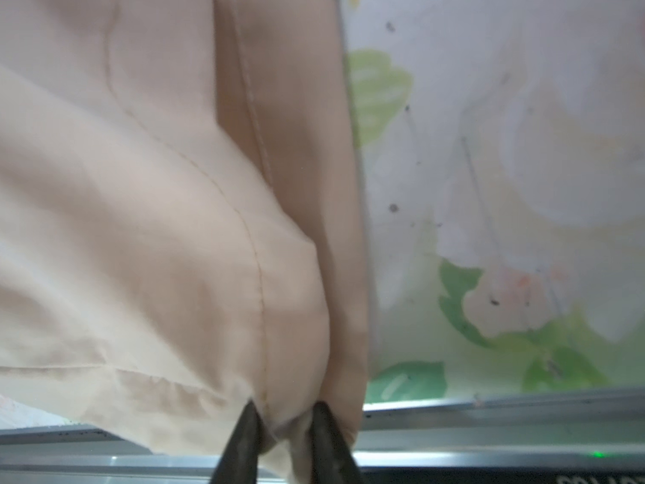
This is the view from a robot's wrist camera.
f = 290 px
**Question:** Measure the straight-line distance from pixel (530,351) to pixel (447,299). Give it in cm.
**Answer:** 3

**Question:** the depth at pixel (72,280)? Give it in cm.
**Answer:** 9

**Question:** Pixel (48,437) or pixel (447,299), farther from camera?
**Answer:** pixel (48,437)

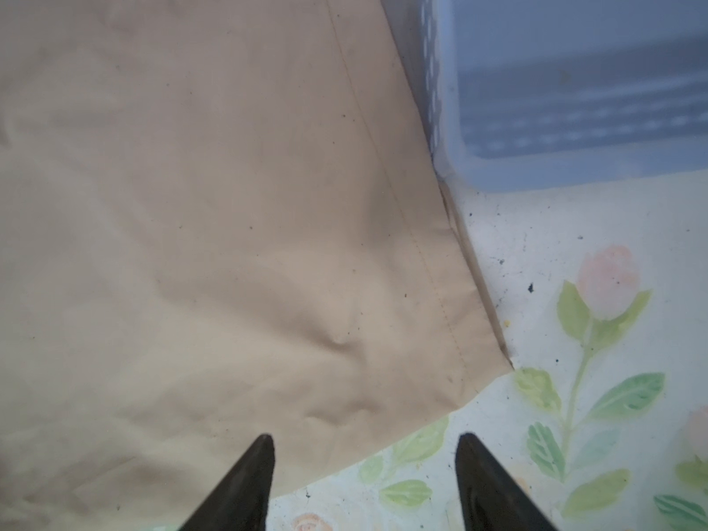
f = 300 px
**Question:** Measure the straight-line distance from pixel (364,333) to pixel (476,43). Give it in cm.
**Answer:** 18

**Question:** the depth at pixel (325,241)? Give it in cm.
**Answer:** 19

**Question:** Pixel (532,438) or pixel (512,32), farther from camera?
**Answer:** pixel (532,438)

